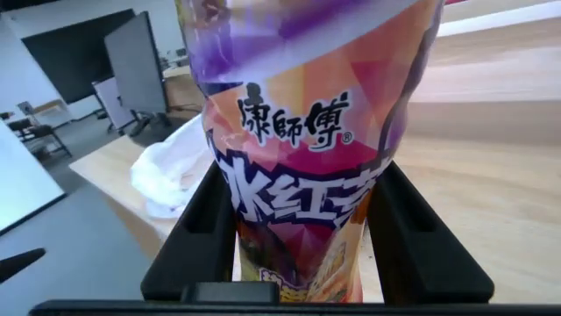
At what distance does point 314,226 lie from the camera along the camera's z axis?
0.282 feet

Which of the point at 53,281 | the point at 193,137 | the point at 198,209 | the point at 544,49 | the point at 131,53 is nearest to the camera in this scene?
the point at 198,209

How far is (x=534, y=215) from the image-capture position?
31.0 cm

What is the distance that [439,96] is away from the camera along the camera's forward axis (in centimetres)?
56.2

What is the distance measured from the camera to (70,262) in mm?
2112

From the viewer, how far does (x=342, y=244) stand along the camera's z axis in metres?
0.096

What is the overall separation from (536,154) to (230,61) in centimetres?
47.9

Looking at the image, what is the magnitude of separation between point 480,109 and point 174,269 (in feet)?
1.954

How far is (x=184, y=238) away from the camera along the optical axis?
7.7cm

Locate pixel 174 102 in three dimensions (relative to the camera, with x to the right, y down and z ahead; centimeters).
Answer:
(-43.0, -23.5, 117.4)

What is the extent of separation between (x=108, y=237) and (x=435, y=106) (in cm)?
248.0

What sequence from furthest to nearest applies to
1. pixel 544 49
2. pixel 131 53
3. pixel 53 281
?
pixel 53 281 > pixel 131 53 > pixel 544 49

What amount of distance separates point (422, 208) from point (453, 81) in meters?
0.548

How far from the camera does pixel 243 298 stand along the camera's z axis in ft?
0.198

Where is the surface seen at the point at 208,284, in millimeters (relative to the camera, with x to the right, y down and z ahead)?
(-16, 28, 63)

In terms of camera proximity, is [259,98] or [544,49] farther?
[544,49]

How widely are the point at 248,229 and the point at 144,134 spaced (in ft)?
3.425

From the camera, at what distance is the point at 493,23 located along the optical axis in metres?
0.357

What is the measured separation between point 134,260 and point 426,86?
2045mm

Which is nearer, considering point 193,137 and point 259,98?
point 259,98

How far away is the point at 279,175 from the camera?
0.074m

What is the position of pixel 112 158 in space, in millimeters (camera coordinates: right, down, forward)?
(-541, -4, 925)
